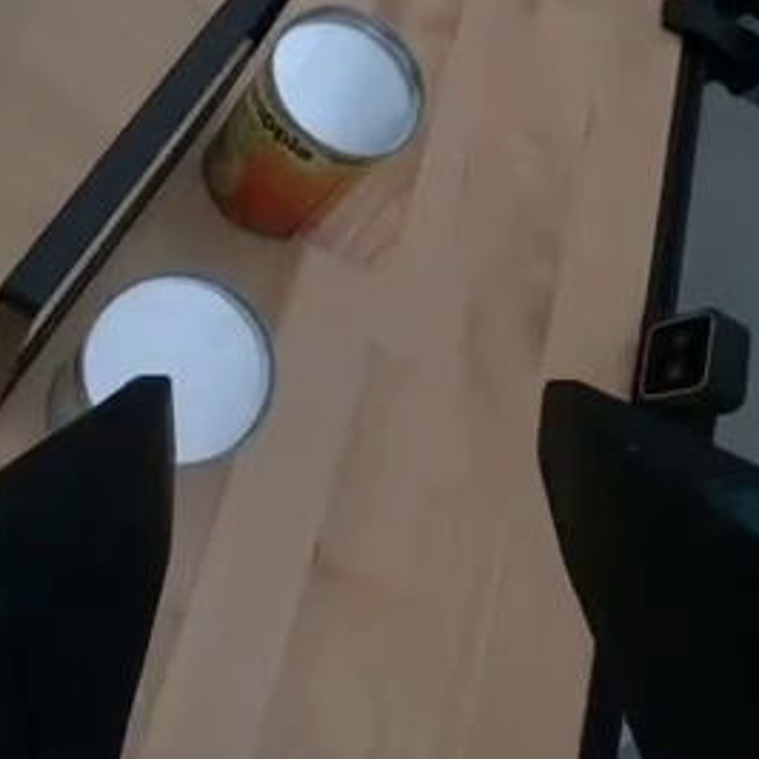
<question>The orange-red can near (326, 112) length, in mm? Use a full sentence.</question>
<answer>Judging from the image, the orange-red can near (326, 112) is about 112 mm long.</answer>
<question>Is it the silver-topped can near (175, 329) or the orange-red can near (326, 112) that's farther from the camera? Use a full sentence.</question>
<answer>Looking at the silver-topped can near (175, 329) and the orange-red can near (326, 112), the one further back is the orange-red can.</answer>
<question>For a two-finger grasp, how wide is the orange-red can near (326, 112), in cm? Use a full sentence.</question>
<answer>To fit around the orange-red can near (326, 112), the fingers should spread 5.8 cm.</answer>
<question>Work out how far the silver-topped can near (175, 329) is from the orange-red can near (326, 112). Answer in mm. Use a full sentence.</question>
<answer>Going straight from the silver-topped can near (175, 329) to the orange-red can near (326, 112) covers 110 mm.</answer>
